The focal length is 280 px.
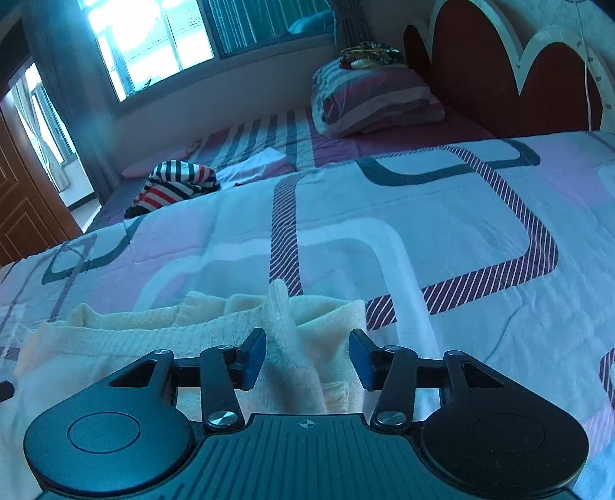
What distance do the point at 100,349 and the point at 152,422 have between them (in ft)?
0.522

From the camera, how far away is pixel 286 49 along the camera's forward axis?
1.333m

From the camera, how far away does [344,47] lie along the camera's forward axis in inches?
50.44

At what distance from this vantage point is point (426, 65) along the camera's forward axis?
3.630 ft

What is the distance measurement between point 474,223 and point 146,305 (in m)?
0.302

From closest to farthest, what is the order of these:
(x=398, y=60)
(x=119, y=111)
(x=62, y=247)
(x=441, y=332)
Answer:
(x=441, y=332), (x=62, y=247), (x=398, y=60), (x=119, y=111)

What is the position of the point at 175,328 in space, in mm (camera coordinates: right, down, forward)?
(-82, 39, 166)

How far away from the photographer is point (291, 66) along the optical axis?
139.6 centimetres

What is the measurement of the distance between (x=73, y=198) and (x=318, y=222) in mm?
4431

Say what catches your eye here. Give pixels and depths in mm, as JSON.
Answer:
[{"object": "striped garment", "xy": [173, 185], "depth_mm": 781}]

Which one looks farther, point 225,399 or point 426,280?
point 426,280

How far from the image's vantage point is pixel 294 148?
1.081 meters

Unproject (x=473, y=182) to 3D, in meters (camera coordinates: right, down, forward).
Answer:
(0.172, -0.086, 0.251)

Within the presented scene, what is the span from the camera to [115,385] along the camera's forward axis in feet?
0.212

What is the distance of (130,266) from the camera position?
290 mm

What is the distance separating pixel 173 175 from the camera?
79.6 centimetres

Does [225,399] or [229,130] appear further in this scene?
[229,130]

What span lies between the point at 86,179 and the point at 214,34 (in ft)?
9.749
